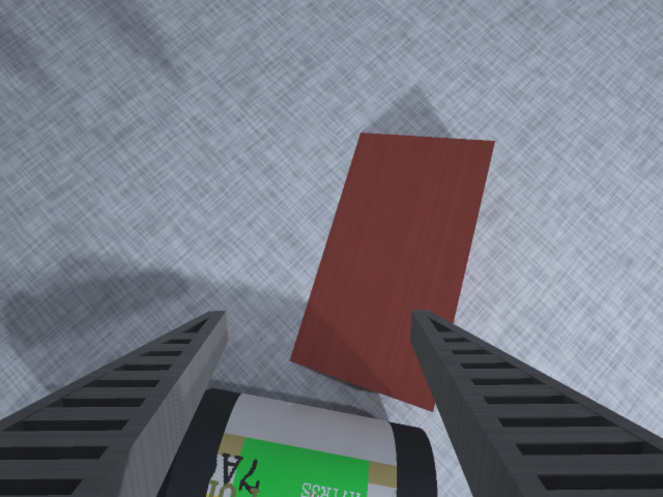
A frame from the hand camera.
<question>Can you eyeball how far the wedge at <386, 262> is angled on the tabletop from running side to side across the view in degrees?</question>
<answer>About 73 degrees</answer>
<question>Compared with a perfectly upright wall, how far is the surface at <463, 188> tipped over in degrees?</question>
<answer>About 65 degrees</answer>
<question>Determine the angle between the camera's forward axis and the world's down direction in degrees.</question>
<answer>About 12 degrees</answer>
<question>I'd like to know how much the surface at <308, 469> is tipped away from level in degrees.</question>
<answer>About 27 degrees</answer>
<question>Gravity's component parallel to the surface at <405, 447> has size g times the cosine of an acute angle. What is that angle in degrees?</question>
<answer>About 32 degrees</answer>
